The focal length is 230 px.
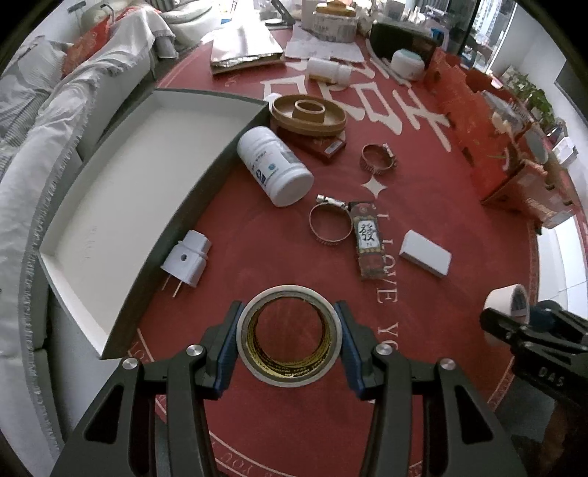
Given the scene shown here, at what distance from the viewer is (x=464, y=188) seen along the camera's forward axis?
0.681 feet

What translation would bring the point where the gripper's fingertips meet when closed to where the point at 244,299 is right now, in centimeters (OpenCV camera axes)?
(-3.4, 0.3, 4.2)

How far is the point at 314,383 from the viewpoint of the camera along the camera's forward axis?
15.1 cm

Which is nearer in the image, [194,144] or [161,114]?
[194,144]

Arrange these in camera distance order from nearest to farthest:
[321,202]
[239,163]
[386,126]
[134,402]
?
[134,402], [321,202], [239,163], [386,126]

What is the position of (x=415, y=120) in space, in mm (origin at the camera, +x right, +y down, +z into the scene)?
(178, -184, 242)

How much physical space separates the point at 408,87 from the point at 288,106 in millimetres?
246

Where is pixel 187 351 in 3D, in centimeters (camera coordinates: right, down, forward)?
(-3.9, 3.8, 7.4)

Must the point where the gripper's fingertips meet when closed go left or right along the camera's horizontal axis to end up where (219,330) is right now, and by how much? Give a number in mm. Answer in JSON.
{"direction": "left", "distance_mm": 29}

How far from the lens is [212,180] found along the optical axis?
0.611 ft

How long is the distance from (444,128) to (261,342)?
1.207 feet

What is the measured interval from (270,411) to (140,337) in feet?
0.42

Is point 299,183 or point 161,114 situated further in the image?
point 161,114

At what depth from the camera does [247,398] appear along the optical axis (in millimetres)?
147

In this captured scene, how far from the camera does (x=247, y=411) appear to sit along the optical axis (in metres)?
0.14

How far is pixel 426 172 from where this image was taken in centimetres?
21.2

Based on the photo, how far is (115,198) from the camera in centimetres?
20.3

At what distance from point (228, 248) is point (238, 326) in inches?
4.02

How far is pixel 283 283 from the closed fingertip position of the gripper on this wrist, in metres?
0.05

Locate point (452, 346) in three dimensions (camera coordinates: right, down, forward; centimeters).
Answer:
(15.1, 8.8, 15.5)

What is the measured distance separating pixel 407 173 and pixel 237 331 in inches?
8.85

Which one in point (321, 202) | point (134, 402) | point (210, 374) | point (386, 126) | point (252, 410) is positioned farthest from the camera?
point (386, 126)

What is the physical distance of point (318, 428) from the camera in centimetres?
13.8

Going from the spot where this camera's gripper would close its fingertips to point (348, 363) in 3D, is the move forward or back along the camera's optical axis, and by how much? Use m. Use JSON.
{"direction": "back", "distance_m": 0.048}

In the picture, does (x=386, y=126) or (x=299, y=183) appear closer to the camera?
(x=299, y=183)

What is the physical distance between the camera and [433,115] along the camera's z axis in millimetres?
252

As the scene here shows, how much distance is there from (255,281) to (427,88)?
44.9cm
